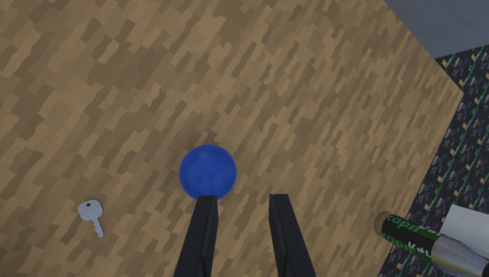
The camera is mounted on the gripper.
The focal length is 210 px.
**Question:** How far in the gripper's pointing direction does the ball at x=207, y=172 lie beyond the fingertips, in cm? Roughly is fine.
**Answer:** 8 cm

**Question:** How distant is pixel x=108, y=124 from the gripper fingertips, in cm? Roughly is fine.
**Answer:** 20 cm

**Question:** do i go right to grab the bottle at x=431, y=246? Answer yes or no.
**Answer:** yes

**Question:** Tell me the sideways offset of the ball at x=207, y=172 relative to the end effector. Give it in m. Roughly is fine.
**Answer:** left: 0.03 m

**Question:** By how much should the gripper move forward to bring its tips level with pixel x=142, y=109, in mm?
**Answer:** 144 mm

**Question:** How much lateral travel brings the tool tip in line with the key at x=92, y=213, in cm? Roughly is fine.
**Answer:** left: 17 cm

